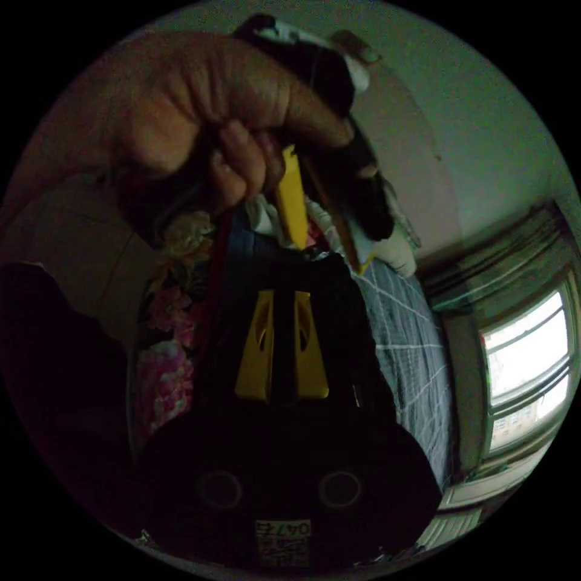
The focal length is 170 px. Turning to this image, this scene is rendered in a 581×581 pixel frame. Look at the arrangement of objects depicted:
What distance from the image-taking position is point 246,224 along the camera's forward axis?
33.8 cm

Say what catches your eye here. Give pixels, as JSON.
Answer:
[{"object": "floral cloth", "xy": [166, 327]}, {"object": "pants", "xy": [315, 284]}]

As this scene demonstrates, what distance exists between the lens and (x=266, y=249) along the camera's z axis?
1.148 feet
